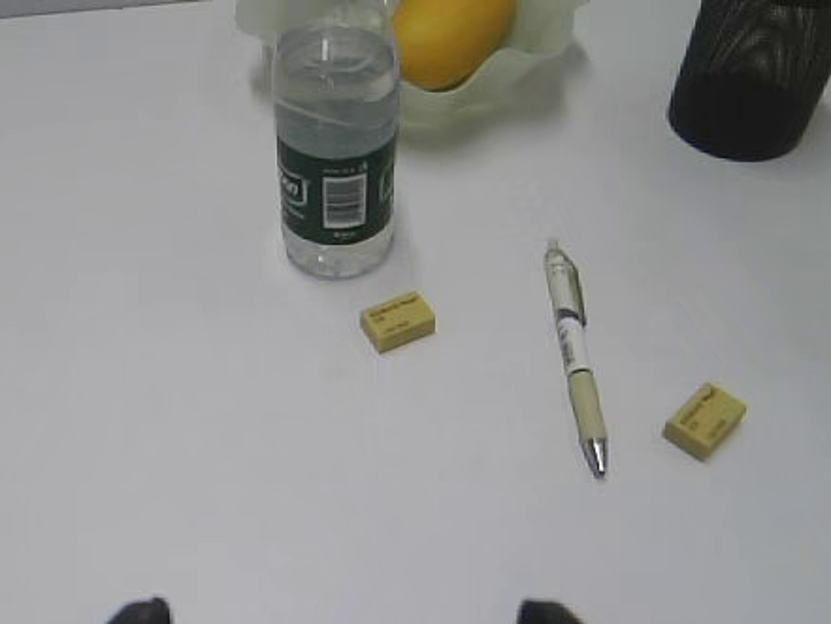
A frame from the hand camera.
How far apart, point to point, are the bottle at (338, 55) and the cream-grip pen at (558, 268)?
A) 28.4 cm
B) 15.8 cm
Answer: B)
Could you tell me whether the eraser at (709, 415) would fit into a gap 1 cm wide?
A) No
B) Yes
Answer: A)
